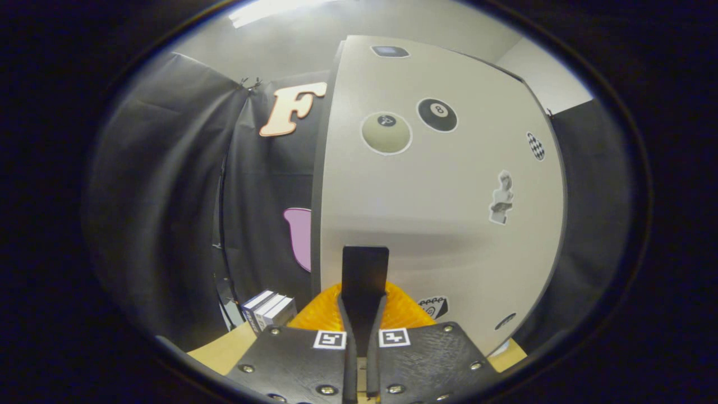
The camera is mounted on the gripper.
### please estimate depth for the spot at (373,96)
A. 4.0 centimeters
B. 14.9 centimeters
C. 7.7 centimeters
B. 14.9 centimeters

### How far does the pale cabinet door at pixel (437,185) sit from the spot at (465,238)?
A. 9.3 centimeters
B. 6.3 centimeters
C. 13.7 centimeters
B. 6.3 centimeters

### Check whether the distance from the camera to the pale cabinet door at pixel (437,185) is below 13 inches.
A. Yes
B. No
A. Yes

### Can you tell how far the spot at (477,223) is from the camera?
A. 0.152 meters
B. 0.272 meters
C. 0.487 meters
A. 0.152 meters

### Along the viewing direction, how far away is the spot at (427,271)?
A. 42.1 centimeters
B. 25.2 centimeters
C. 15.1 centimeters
C. 15.1 centimeters

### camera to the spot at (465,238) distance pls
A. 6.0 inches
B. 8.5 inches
A. 6.0 inches

